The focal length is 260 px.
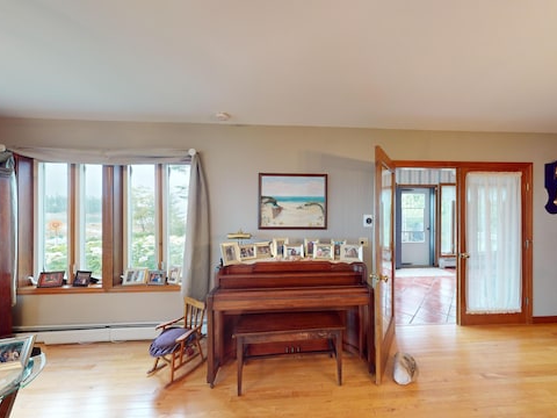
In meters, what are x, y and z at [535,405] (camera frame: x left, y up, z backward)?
(-1.91, -1.46, -1.74)

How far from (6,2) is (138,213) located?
2130mm

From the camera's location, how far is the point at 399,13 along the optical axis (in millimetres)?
1224

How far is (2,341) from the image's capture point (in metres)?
1.50

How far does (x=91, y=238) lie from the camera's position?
3184 millimetres

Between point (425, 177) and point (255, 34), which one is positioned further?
point (425, 177)

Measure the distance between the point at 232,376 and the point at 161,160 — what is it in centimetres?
230

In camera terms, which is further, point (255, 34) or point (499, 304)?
point (499, 304)

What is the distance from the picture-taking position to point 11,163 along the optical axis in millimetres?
2846

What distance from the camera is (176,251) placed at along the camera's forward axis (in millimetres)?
3192

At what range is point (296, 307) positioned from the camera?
2195mm

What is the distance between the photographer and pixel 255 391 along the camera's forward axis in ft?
6.92

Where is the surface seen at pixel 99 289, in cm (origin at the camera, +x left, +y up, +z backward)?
(195, -89, -309)

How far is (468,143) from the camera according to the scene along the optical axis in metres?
3.00

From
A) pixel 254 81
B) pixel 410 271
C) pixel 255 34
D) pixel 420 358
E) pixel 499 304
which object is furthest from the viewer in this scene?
pixel 410 271

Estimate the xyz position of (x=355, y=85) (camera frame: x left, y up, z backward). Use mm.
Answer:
(-619, 970, -1980)

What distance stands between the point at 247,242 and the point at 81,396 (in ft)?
5.97

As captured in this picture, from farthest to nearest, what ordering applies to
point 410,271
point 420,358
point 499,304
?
point 410,271
point 499,304
point 420,358

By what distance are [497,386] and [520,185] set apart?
239 cm

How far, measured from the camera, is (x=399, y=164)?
300 cm

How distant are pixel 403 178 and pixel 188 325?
5798 millimetres

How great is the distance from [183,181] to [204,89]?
126 centimetres

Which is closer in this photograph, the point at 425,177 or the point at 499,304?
the point at 499,304
